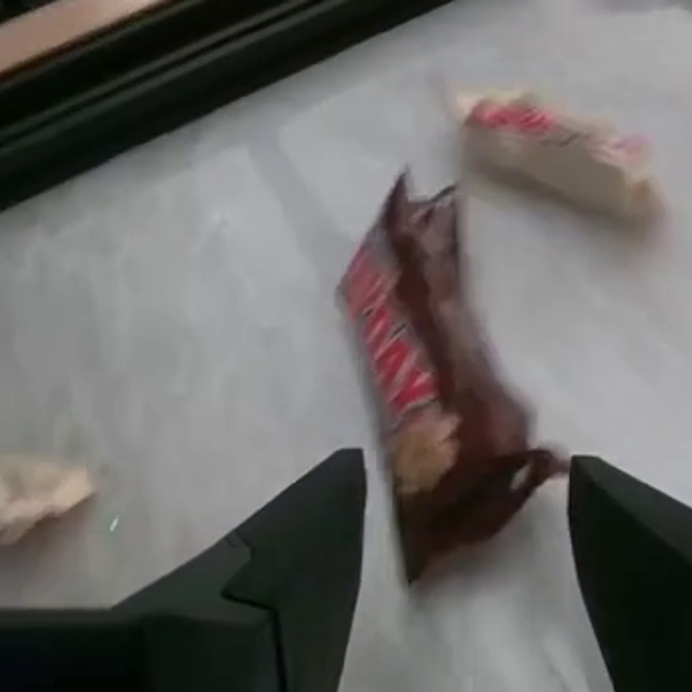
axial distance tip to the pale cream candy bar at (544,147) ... 81 millimetres
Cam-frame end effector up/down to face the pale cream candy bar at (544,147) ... up
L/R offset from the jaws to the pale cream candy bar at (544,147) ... 24 millimetres right
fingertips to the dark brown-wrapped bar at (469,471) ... 5 millimetres
